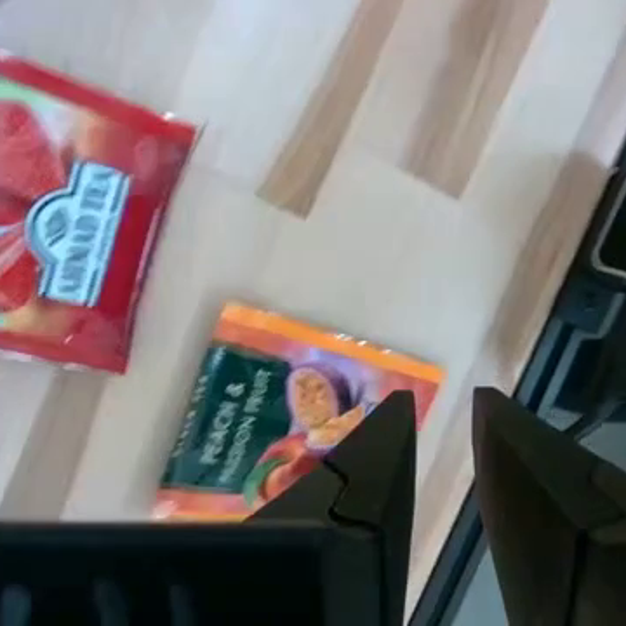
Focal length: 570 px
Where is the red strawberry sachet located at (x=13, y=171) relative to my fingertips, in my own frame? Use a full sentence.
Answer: In the end effector's own frame, reaching the red strawberry sachet located at (x=13, y=171) takes a move of 94 mm to the left, 44 mm up and 29 mm forward.
